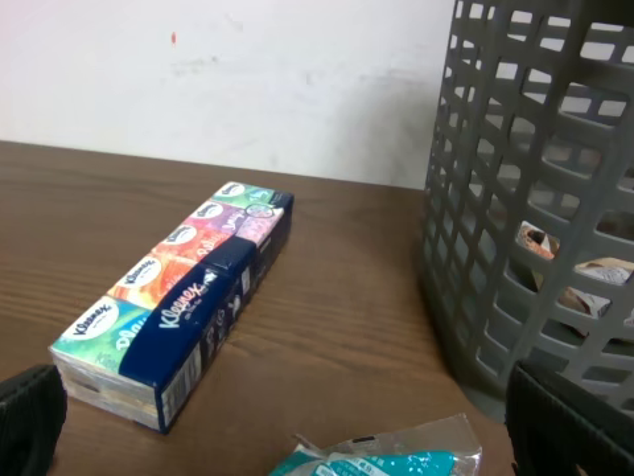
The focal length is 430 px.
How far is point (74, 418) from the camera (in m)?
0.09
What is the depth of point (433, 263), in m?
0.35
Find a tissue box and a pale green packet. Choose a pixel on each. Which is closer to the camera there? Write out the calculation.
Tissue box: pixel (134, 352), depth ~ 25.0 cm
Pale green packet: pixel (429, 450), depth ~ 18.2 cm
Comparison: 18.2 < 25.0
Answer: pale green packet
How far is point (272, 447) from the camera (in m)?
0.26
